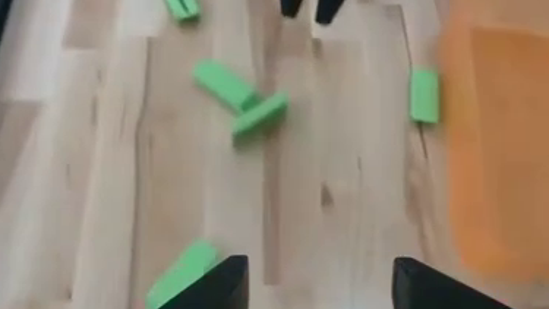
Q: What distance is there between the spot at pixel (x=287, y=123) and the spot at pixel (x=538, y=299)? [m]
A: 0.227 meters
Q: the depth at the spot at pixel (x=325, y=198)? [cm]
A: The spot at pixel (x=325, y=198) sits about 36.0 centimeters away.
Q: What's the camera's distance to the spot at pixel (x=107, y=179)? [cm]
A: 36.0 centimeters.
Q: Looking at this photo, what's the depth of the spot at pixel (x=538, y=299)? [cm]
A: Around 32.7 centimeters.
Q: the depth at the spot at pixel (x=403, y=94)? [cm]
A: Close to 40.9 centimeters.
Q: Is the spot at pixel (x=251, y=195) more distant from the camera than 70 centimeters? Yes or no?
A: no
